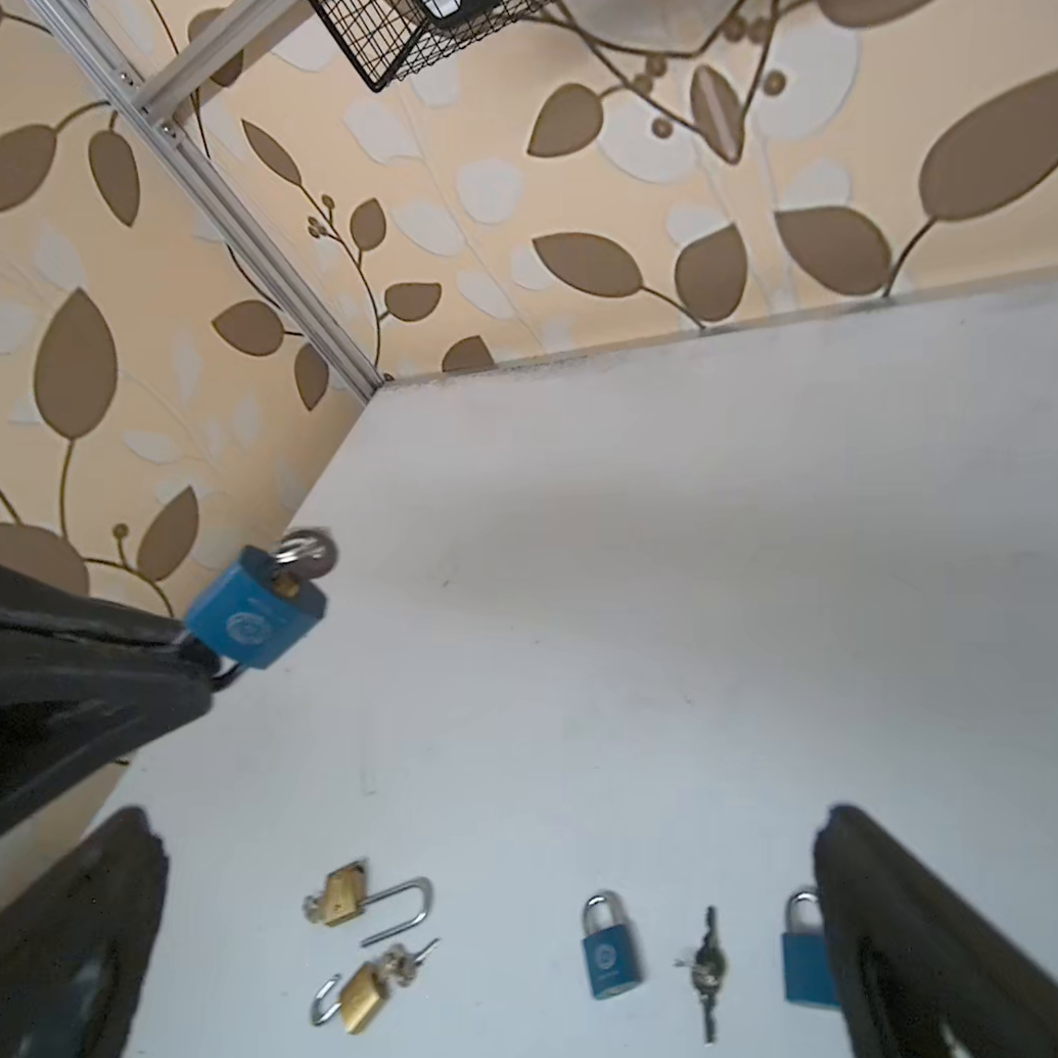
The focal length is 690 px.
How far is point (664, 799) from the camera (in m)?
0.392
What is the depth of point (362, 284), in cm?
87.9
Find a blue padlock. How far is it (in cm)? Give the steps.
Position in the image: (256, 608)
Edge pixels: (216, 652), (293, 573)
Size in pixels = sqrt((293 - 216)^2 + (652 - 573)^2) = 110 px
True size ≈ 2.8 cm
Distance from the camera = focal length * true size / size in pixels = 690 * 2.8 / 110 = 17.6 cm
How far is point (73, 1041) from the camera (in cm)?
8.2
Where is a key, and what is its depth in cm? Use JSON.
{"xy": [705, 974], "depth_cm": 32.8}
